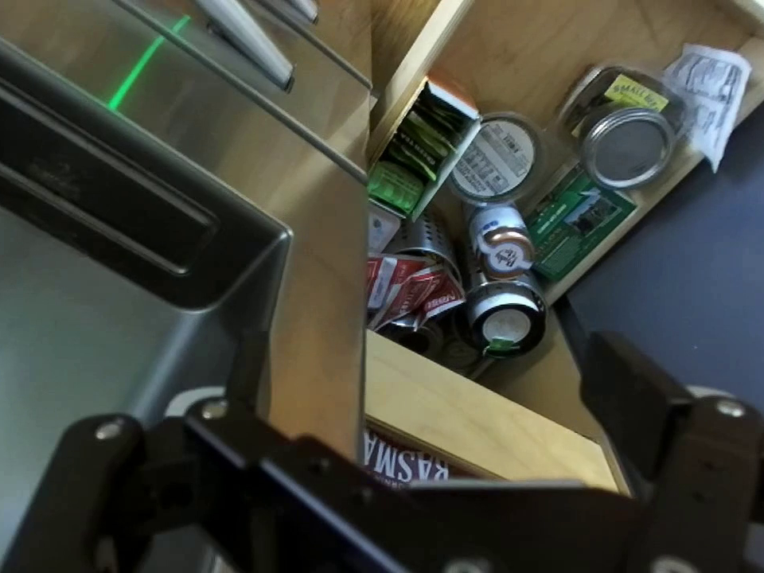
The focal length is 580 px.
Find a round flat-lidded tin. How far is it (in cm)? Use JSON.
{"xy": [625, 134], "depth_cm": 60.3}
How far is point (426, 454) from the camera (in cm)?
47.3
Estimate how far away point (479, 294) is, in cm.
72.1
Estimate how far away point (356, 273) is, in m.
0.338
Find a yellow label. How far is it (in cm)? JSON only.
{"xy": [625, 90], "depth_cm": 63.5}
